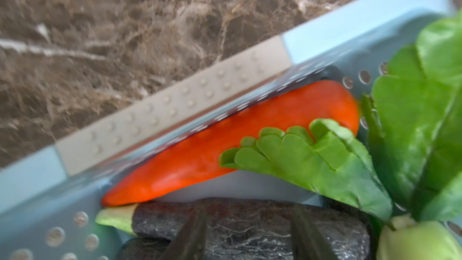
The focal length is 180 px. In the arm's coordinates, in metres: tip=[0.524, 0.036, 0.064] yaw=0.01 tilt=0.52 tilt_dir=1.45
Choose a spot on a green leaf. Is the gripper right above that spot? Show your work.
Green leaf: at (313, 160)
Spot straight below the gripper: (243, 202)
Gap right in the picture ≈ 0.035 m
Gap up in the picture ≈ 0.029 m
Picture right, in the arm's axes = (cos(yaw), sin(yaw)) = (cos(0.01), sin(0.01)) = (1.000, 0.010)
Picture up, in the arm's axes = (-sin(yaw), cos(yaw)) = (-0.010, 1.000)
Move = gap right × picture right + gap up × picture up = 0.035 × (1.000, 0.010) + 0.029 × (-0.010, 1.000) = (0.035, 0.029) m
New position = tip + move = (0.524, 0.036) + (0.035, 0.029) = (0.559, 0.065) m
Distance to move = √(0.035² + 0.029²) = 0.045 m
Lined up (within 0.02 m)? 0.045 ≥ 0.02, so no
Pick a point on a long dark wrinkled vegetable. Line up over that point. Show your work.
Long dark wrinkled vegetable: at (249, 220)
Spot straight below the gripper: (243, 202)
Gap right in the picture ≈ 0.004 m
Gap up in the picture ≈ -0.008 m
Picture right, in the arm's axes = (cos(yaw), sin(yaw)) = (cos(0.01), sin(0.01)) = (1.000, 0.010)
Picture up, in the arm's axes = (-sin(yaw), cos(yaw)) = (-0.010, 1.000)
Move = gap right × picture right + gap up × picture up = 0.004 × (1.000, 0.010) + (-0.008) × (-0.010, 1.000) = (0.004, -0.008) m
New position = tip + move = (0.524, 0.036) + (0.004, -0.008) = (0.528, 0.028) m
Distance to move = √(0.004² + (-0.008)²) = 0.009 m
Lined up before moving (within 0.02 m)? 0.009 < 0.02, so yes
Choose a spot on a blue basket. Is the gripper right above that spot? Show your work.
Blue basket: at (356, 24)
Spot straight below the gripper: (243, 202)
Gap right in the picture ≈ 0.037 m
Gap up in the picture ≈ 0.079 m
Picture right, in the arm's axes = (cos(yaw), sin(yaw)) = (cos(0.01), sin(0.01)) = (1.000, 0.010)
Picture up, in the arm's axes = (-sin(yaw), cos(yaw)) = (-0.010, 1.000)
Move = gap right × picture right + gap up × picture up = 0.037 × (1.000, 0.010) + 0.079 × (-0.010, 1.000) = (0.036, 0.079) m
New position = tip + move = (0.524, 0.036) + (0.036, 0.079) = (0.560, 0.115) m
Distance to move = √(0.036² + 0.079²) = 0.087 m
Lined up (within 0.02 m)? 0.087 ≥ 0.02, so no
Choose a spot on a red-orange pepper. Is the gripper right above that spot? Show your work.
Red-orange pepper: at (228, 134)
Spot straight below the gripper: (243, 202)
Gap right in the picture ≈ -0.009 m
Gap up in the picture ≈ 0.041 m
Picture right, in the arm's axes = (cos(yaw), sin(yaw)) = (cos(0.01), sin(0.01)) = (1.000, 0.010)
Picture up, in the arm's axes = (-sin(yaw), cos(yaw)) = (-0.010, 1.000)
Move = gap right × picture right + gap up × picture up = -0.009 × (1.000, 0.010) + 0.041 × (-0.010, 1.000) = (-0.009, 0.041) m
New position = tip + move = (0.524, 0.036) + (-0.009, 0.041) = (0.515, 0.077) m
Distance to move = √((-0.009)² + 0.041²) = 0.042 m
Lined up (within 0.02 m)? 0.042 ≥ 0.02, so no
